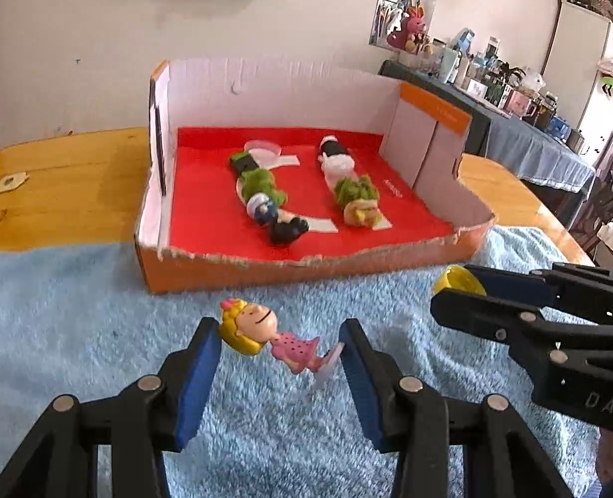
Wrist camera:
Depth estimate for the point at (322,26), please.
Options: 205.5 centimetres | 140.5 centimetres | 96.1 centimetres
96.1 centimetres

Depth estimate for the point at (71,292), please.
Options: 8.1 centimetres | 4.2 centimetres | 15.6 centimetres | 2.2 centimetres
15.6 centimetres

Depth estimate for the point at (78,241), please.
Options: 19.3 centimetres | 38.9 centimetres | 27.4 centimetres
19.3 centimetres

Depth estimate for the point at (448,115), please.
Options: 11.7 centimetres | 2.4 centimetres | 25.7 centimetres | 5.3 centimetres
25.7 centimetres

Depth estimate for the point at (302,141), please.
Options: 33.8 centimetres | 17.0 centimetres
33.8 centimetres

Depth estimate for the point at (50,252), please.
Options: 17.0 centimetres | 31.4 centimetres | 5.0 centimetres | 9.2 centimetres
17.0 centimetres

